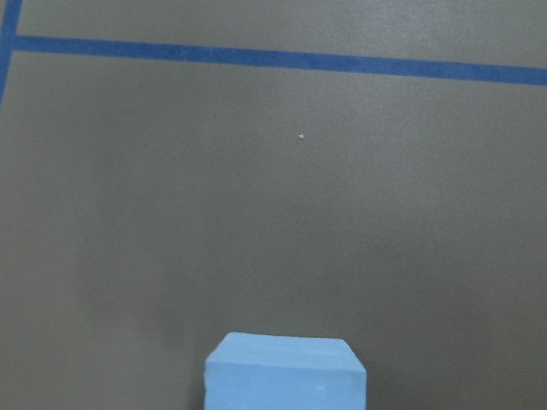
I'd like the distance from the camera to the spot at (244, 298). (Unit: inches) Answer: 8.1 inches, roughly.
In this picture, how far from the camera is the spot at (191, 274) (inches)? Answer: That's 8.2 inches.
Say the depth of the spot at (291, 332). (Unit: inches) Answer: 8.0 inches or so.
please estimate depth for the spot at (534, 48)
(Unit: inches) Answer: It's roughly 8.7 inches from the lens.
What's the z-distance of the spot at (297, 173) from the camera (inches)? Answer: I'd estimate 8.5 inches.
What's the range from the camera to the spot at (155, 120) (inches)? Answer: Close to 8.8 inches.
